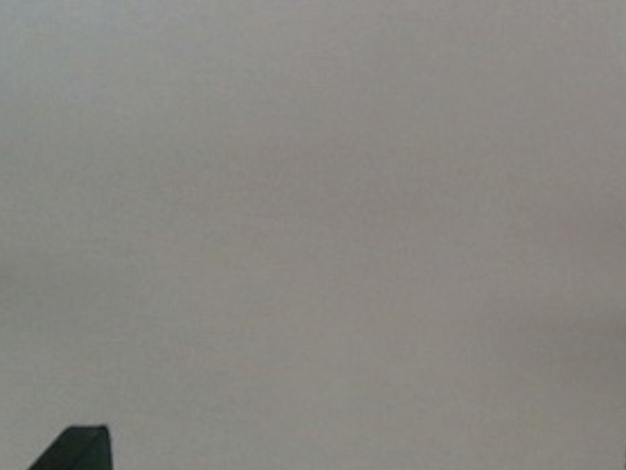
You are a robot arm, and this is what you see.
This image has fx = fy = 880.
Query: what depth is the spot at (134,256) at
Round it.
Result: 60 centimeters
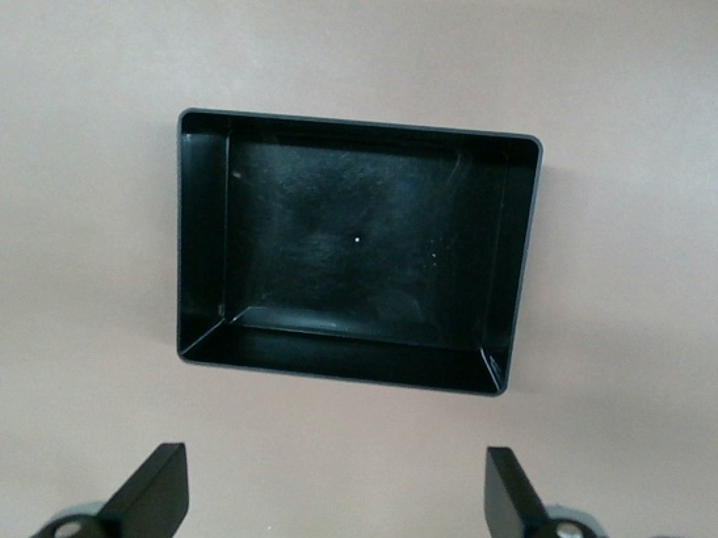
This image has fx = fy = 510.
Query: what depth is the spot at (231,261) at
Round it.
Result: 57 centimeters
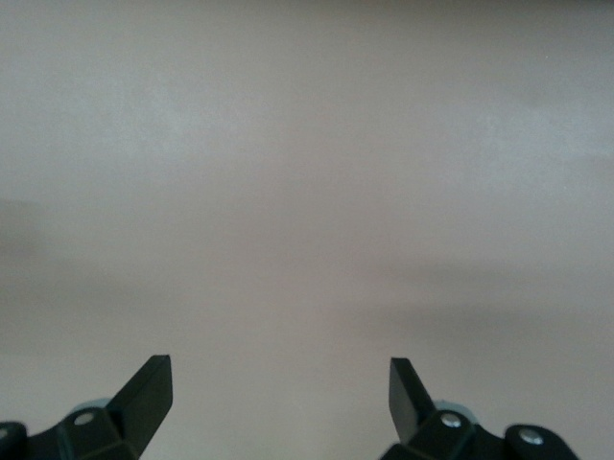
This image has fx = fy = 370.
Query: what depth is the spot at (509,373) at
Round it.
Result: 59 centimeters
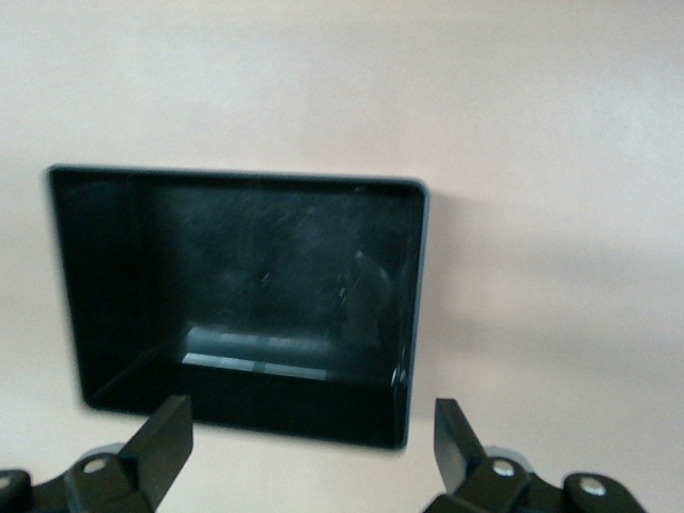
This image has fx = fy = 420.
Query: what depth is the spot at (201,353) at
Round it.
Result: 48 centimeters
